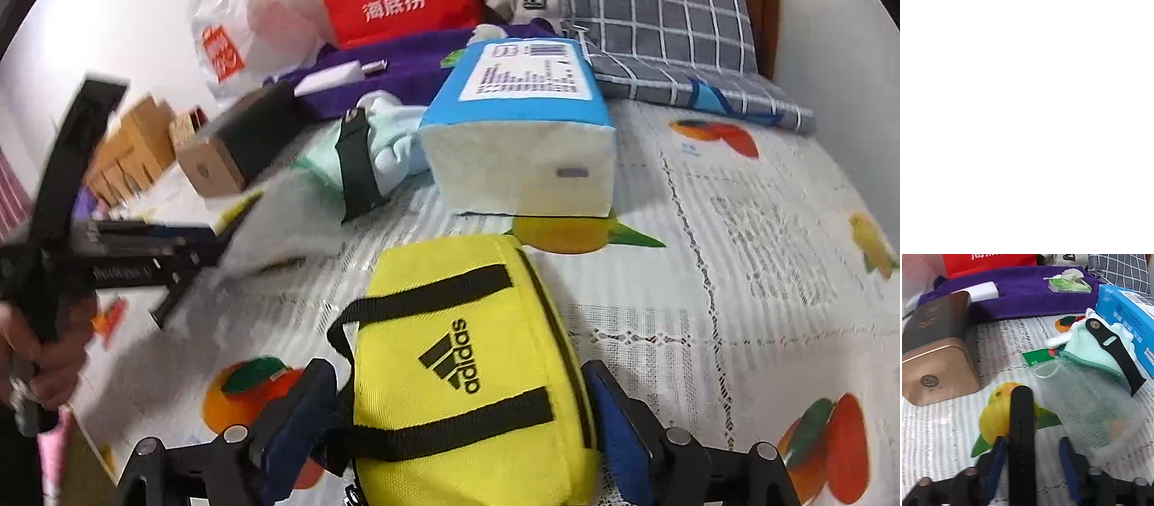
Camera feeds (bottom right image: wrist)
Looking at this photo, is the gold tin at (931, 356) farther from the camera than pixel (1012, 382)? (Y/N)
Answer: N
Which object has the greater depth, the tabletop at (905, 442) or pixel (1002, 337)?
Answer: Pixel (1002, 337)
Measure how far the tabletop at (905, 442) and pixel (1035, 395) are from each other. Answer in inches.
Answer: 6 inches
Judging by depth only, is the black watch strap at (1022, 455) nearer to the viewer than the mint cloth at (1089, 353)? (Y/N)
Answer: Y
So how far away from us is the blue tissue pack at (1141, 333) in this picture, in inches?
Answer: 6 inches
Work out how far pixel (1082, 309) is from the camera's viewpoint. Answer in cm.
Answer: 24 centimeters
